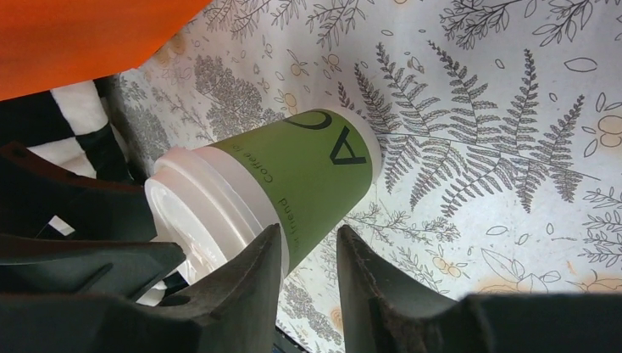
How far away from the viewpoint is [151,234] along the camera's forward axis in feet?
0.807

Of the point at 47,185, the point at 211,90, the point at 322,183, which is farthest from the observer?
the point at 211,90

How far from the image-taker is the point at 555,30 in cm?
14.3

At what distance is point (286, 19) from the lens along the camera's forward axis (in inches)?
9.14

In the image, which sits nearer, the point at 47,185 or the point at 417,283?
the point at 417,283

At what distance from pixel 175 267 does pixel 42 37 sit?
15.8 cm

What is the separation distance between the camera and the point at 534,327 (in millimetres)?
31

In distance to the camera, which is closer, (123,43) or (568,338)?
(568,338)

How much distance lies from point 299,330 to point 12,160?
33.4cm

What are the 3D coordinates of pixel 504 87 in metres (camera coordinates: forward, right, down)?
(0.164, 0.087, -0.040)

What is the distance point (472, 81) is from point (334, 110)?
85 mm

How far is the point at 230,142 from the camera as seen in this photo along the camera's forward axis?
0.599 feet

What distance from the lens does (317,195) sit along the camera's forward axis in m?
0.183

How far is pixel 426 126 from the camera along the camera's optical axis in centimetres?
19.9

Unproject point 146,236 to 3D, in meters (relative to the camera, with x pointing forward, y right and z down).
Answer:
(0.246, -0.112, 0.041)

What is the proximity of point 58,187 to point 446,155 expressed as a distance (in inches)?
9.15

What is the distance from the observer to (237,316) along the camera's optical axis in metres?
0.066

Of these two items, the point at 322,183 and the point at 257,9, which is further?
the point at 257,9

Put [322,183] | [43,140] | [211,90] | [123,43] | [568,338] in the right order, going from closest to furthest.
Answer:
[568,338] < [322,183] < [123,43] < [211,90] < [43,140]

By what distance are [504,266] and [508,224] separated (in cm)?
2.9

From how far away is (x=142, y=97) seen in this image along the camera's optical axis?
431mm

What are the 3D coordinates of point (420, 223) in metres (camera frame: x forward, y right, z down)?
(0.232, 0.070, 0.030)

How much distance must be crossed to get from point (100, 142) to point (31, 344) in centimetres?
51.1
